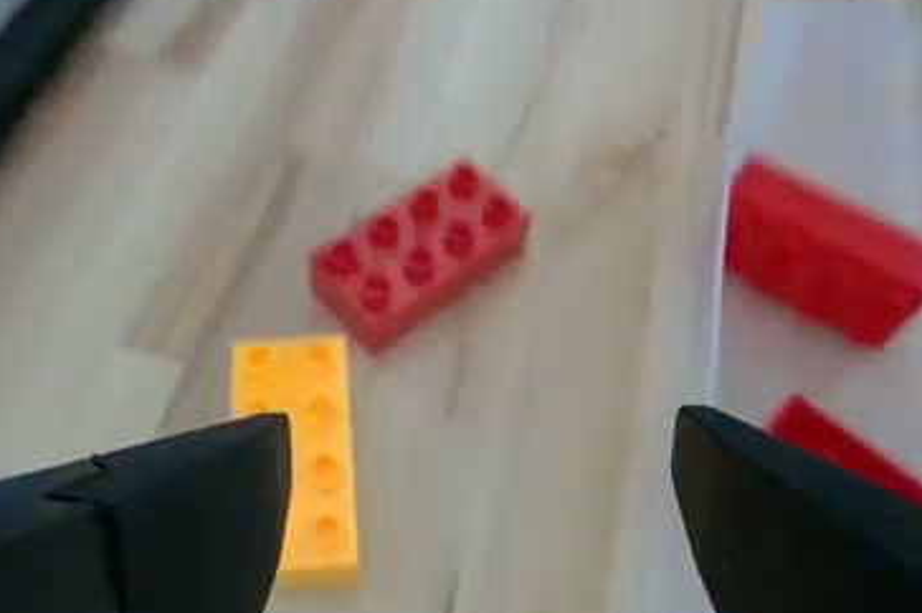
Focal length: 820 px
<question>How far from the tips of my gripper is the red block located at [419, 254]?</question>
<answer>approximately 14 centimeters</answer>
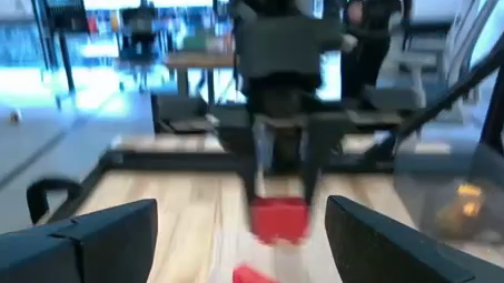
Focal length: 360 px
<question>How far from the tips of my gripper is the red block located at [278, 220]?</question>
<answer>approximately 15 centimeters</answer>
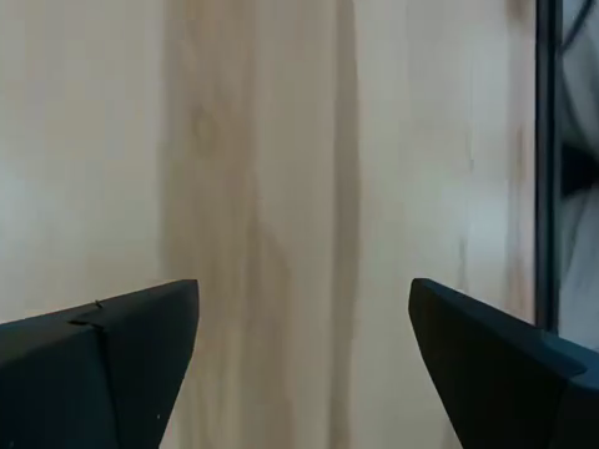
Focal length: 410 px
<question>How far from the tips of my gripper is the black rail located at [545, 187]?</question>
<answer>approximately 23 centimeters</answer>
